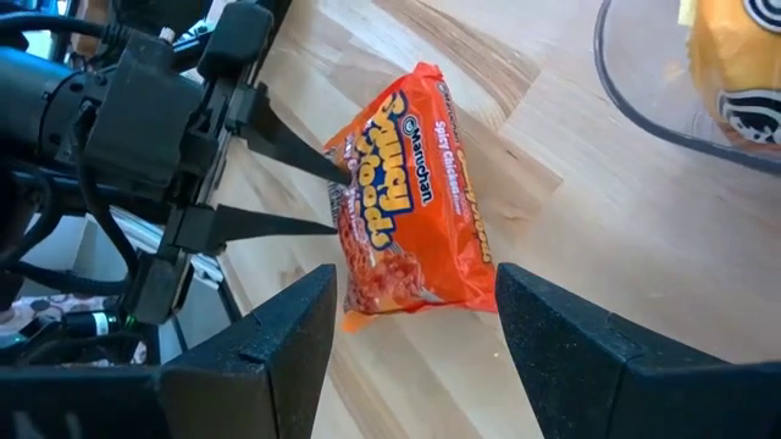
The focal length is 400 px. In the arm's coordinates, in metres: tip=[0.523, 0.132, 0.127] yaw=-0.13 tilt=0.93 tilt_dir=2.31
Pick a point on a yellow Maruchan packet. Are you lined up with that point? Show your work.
Yellow Maruchan packet: pixel (736, 29)
Spot straight below the gripper: (584, 287)
Gap right in the image ≈ 0.070 m
Gap up in the image ≈ 0.050 m
Image right, in the arm's axes = (cos(yaw), sin(yaw)) = (cos(-0.13), sin(-0.13)) = (0.992, -0.130)
Image up, in the arm's axes = (-sin(yaw), cos(yaw)) = (0.130, 0.992)
Move = gap right × image right + gap up × image up = 0.070 × (0.992, -0.130) + 0.050 × (0.130, 0.992) = (0.076, 0.041) m
Goal = tip + move = (0.523, 0.132) + (0.076, 0.041) = (0.599, 0.173) m
Distance to move = √(0.076² + 0.041²) = 0.086 m
Lined up (within 0.02 m)? 0.086 ≥ 0.02, so no
